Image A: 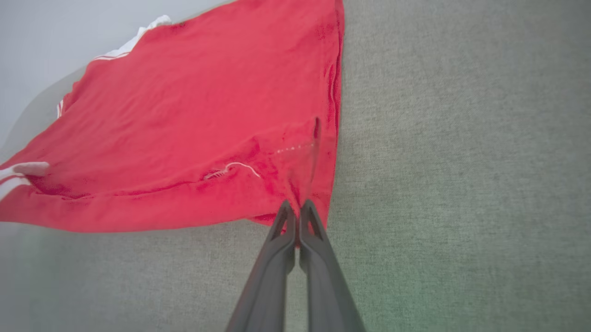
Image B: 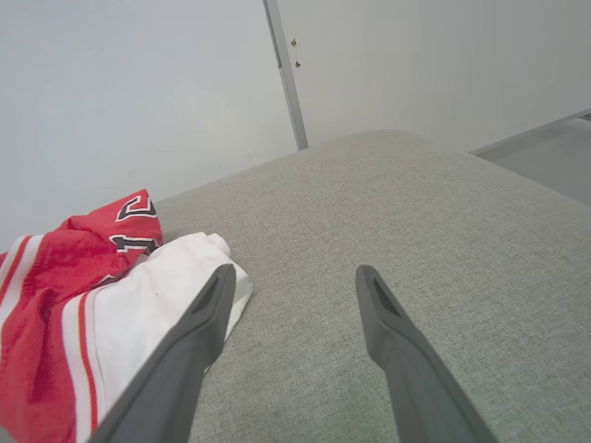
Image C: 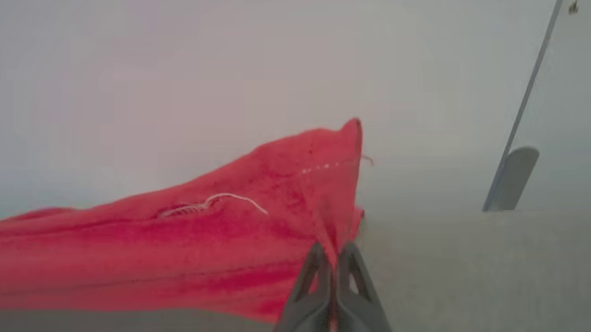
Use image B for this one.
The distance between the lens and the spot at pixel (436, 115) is 738 millimetres.
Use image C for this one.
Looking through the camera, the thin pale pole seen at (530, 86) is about 334 millimetres away.
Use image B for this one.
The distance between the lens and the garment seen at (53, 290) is 193 millimetres.
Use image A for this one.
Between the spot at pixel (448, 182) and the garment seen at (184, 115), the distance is 234 millimetres.
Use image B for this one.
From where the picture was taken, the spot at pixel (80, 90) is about 456 millimetres away.
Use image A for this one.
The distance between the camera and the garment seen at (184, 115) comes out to 230 millimetres.
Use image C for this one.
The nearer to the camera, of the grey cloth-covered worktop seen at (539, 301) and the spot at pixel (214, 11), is the grey cloth-covered worktop seen at (539, 301).
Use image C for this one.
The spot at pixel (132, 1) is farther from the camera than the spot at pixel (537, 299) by 86 millimetres.
